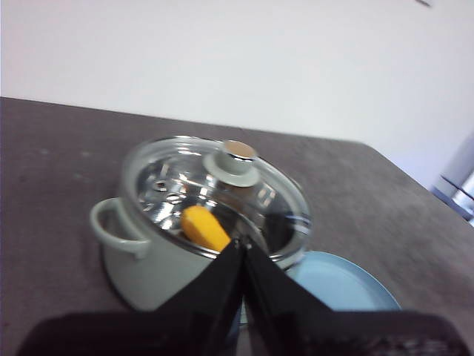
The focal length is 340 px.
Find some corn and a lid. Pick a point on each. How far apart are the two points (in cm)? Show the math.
Corn: at (201, 226), depth ≈ 42.3 cm
Lid: at (180, 172), depth ≈ 44.9 cm
Gap across the image ≈ 7.6 cm
Depth gap = 44.9 - 42.3 = 2.6 cm
Distance = sqrt(gap across the image^2 + depth gap^2) = sqrt(7.6^2 + 2.6^2) = 8.0 cm
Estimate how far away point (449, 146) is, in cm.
150.0
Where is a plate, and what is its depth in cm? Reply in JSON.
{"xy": [335, 279], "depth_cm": 54.2}
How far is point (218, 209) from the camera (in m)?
0.480
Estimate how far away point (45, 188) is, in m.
0.511
